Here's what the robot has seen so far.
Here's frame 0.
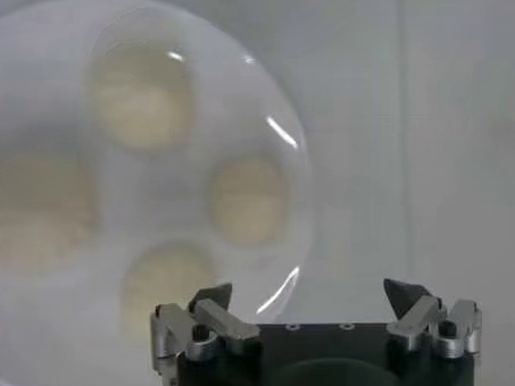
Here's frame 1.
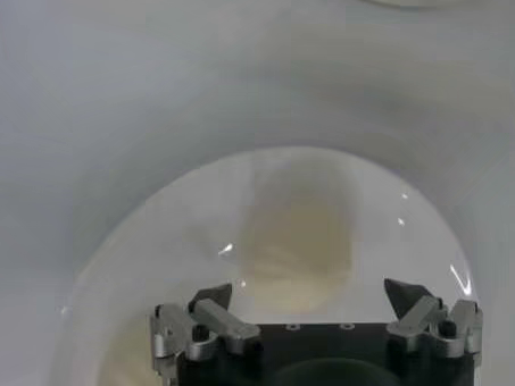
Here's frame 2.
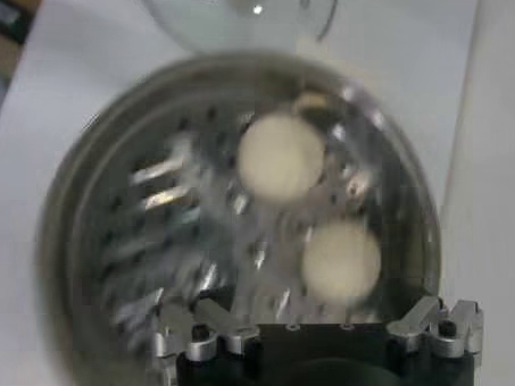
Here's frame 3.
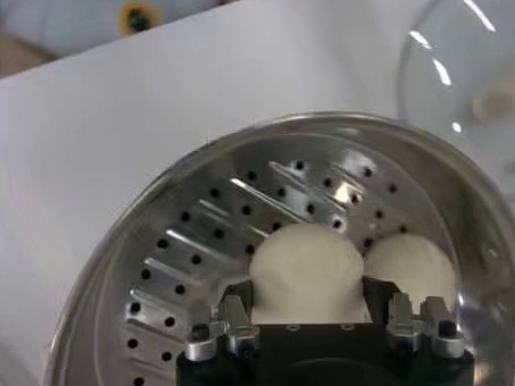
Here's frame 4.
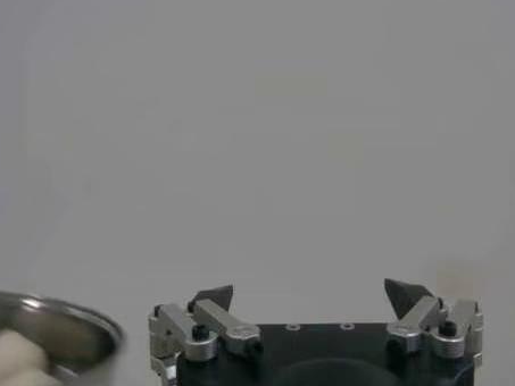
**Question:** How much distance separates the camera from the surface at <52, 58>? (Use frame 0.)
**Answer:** 29.0 cm.

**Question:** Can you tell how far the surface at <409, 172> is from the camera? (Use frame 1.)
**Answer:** 29.6 cm.

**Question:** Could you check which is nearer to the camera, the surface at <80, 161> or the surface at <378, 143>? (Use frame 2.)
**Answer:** The surface at <80, 161>.

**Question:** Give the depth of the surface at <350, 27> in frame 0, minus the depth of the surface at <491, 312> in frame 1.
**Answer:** 14.0 cm.

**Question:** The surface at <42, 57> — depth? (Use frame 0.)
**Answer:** 28.6 cm.

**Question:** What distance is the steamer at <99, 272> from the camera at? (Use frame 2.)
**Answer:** 30.7 cm.

